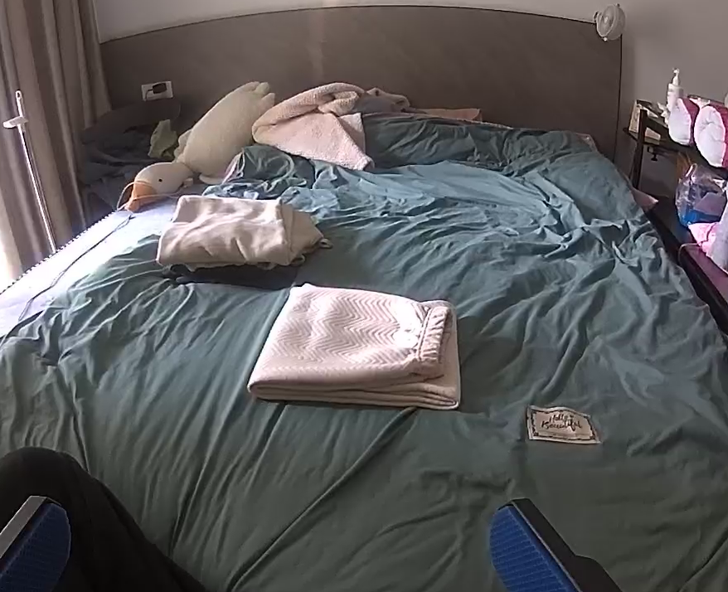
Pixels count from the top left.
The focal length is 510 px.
In this picture, how far from the camera is pixel column 521, row 193?
[A] 8.84m
[B] 2.56m
[C] 4.76m
[D] 1.38m
D
Say the depth of pixel column 112, row 46.
[A] 1.07m
[B] 2.08m
B
Tell me: pixel column 2, row 12 or pixel column 211, row 99, which is nearer the camera?
[A] pixel column 2, row 12
[B] pixel column 211, row 99
A
Find the depth of pixel column 350, row 309.
[A] 0.83m
[B] 0.44m
A
What depth does the camera see pixel column 458, row 12 at?
[A] 2.56m
[B] 1.83m
[C] 1.30m
B
In the actual world, pixel column 211, row 99 is how far from pixel column 458, row 12?
[A] 1.16m
[B] 2.14m
A
From the camera, how far is pixel column 231, row 158?
[A] 0.88m
[B] 3.75m
[C] 1.82m
[D] 7.73m
C
Taking depth into account, what's the distance between pixel column 2, row 12 and pixel column 350, row 309?
[A] 1.13m
[B] 1.84m
[C] 3.00m
[D] 0.69m
B
